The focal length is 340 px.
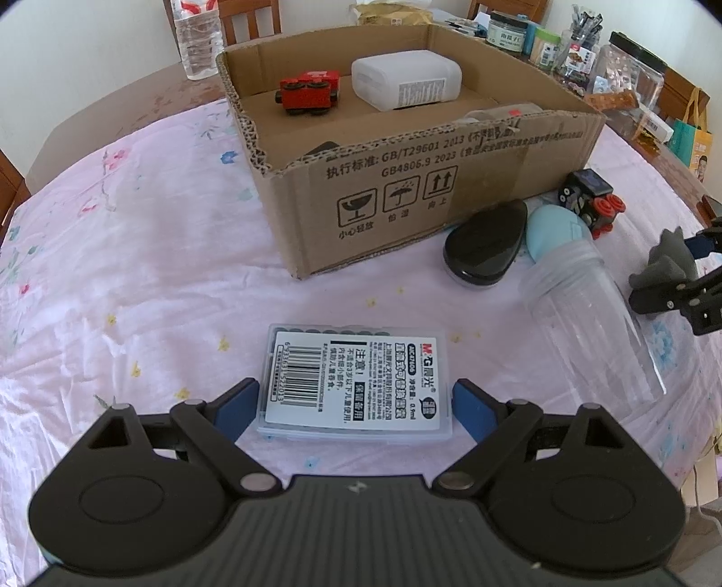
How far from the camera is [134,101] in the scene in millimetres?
356

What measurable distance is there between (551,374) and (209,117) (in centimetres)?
37.0

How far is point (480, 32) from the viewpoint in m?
0.469

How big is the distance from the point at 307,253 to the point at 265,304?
0.122ft

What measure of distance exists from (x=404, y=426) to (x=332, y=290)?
0.270 ft

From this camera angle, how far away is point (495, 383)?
0.511 feet

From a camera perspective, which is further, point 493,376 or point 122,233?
point 122,233

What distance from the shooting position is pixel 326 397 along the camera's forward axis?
143 mm

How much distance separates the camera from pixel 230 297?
179 millimetres

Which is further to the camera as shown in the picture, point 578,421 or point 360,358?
point 360,358

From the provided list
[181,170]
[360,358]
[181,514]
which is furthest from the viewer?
[181,170]

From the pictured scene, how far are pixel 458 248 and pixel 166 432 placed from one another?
0.551 feet

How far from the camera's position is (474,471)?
2.43 inches

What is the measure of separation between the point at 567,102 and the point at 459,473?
284 mm

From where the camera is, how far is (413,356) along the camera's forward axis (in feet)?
0.502

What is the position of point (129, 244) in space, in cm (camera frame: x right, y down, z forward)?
(-16.1, -4.2, 19.6)

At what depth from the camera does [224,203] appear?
217 mm

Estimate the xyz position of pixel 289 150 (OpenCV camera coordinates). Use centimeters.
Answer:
(-4.8, -11.0, 22.0)

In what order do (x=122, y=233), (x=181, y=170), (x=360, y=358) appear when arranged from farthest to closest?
(x=181, y=170)
(x=122, y=233)
(x=360, y=358)

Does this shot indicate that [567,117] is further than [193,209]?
No

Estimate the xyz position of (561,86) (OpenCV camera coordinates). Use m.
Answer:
(0.168, -0.179, 0.195)

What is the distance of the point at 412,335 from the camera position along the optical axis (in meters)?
0.159

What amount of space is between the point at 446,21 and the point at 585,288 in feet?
2.352
